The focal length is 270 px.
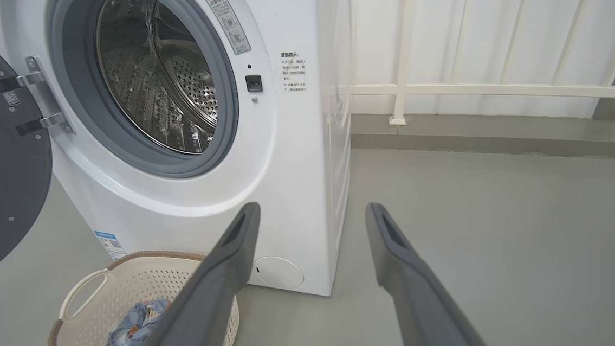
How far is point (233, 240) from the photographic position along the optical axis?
0.082m

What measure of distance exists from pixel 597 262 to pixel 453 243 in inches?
12.07

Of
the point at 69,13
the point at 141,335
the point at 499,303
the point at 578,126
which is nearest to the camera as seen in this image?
the point at 69,13

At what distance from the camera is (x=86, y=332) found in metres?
0.459

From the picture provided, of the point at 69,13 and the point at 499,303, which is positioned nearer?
the point at 69,13

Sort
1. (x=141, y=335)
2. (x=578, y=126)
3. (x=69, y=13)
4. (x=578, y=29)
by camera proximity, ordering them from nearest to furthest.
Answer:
(x=69, y=13), (x=141, y=335), (x=578, y=29), (x=578, y=126)

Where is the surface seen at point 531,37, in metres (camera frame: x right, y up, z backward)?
(0.772, 0.465, -0.898)

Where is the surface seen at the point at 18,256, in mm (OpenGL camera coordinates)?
(-840, -245, -731)

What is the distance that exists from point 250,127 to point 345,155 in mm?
315

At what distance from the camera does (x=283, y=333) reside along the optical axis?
1.689 ft

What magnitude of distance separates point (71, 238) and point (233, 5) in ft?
2.940

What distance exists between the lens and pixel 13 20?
0.366 metres

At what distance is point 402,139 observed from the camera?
3.488 ft

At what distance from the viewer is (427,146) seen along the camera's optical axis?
3.460 feet

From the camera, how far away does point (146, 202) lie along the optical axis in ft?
1.720

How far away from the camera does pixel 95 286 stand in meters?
0.662

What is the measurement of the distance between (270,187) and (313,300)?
0.292 meters

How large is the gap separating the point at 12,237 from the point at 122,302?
223 millimetres

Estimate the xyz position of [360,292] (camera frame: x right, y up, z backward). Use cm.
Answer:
(11.0, -25.4, -57.9)

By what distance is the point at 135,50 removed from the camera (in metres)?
0.546

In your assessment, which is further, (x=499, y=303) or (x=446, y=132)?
(x=446, y=132)

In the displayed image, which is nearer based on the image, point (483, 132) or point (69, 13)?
point (69, 13)

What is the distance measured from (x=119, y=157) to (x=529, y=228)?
0.956 m
